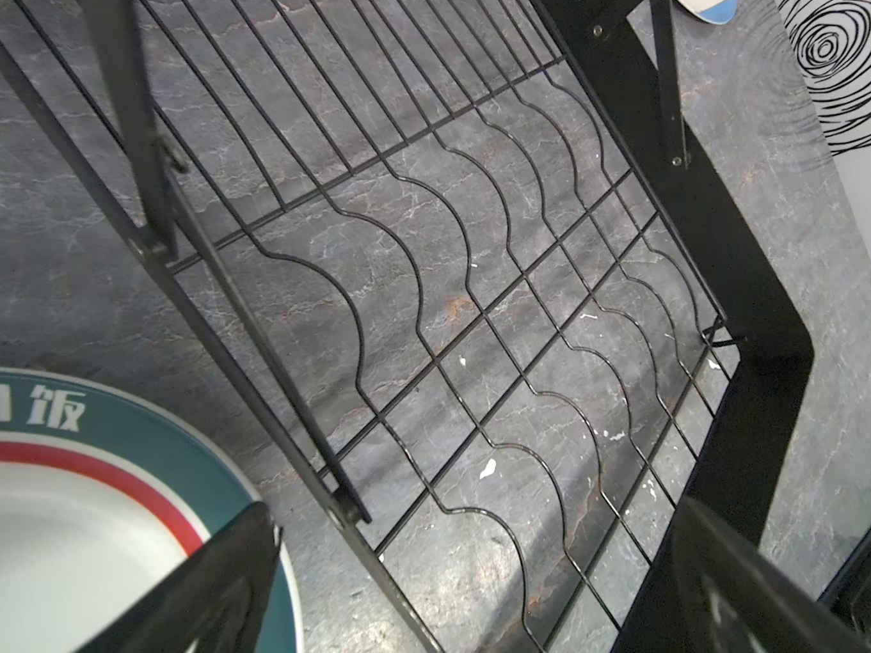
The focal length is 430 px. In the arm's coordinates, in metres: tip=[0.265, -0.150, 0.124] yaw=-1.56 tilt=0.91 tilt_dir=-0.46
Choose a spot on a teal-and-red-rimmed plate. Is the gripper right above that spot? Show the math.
Teal-and-red-rimmed plate: at (43, 491)
Where the gripper would land: (345, 469)
Gap right in the picture ≈ -0.098 m
Gap up in the picture ≈ -0.001 m
Picture right, in the arm's axes = (cos(yaw), sin(yaw)) = (cos(-1.56), sin(-1.56)) = (0.011, -1.000)
Picture up, in the arm's axes = (-sin(yaw), cos(yaw)) = (1.000, 0.011)
Move = gap right * picture right + gap up * picture up = -0.098 * (0.011, -1.000) + (-0.001) * (1.000, 0.011) = (-0.002, 0.098) m
Goal = tip + move = (0.265, -0.150) + (-0.002, 0.098) = (0.263, -0.052) m
Length of the move = sqrt((-0.002)^2 + 0.098^2) = 0.098 m
Lined up (within 0.02 m)? 0.098 >= 0.02, so no
